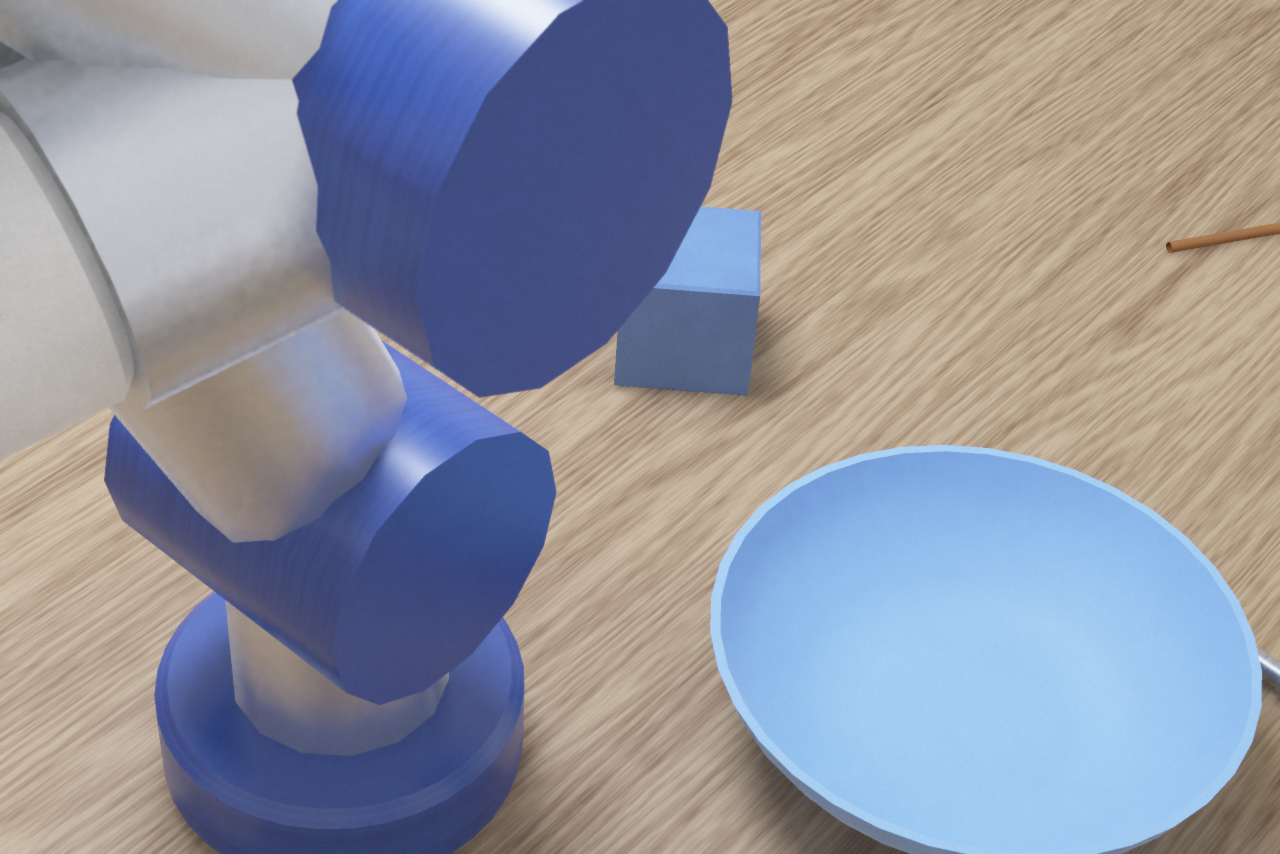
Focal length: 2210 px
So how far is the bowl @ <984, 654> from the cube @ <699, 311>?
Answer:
16.0 centimetres
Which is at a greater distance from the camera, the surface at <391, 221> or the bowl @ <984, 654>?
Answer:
the bowl @ <984, 654>
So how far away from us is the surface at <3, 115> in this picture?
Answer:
37.6 centimetres
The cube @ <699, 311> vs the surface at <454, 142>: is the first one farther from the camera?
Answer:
yes
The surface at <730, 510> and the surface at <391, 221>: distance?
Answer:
40.9 centimetres
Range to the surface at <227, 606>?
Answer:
61.6 centimetres
